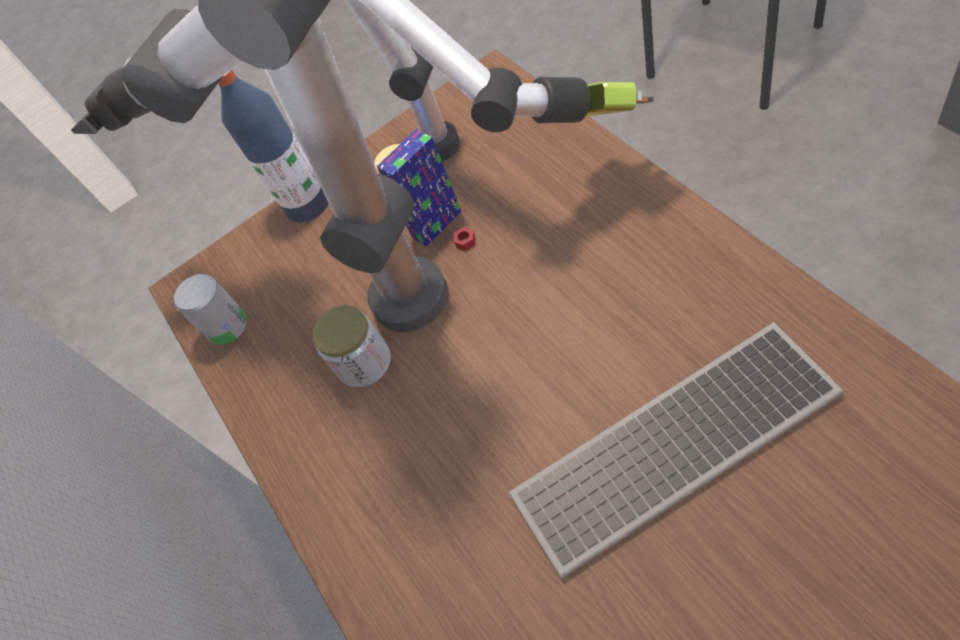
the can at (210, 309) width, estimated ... 7 cm.
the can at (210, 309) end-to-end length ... 12 cm.
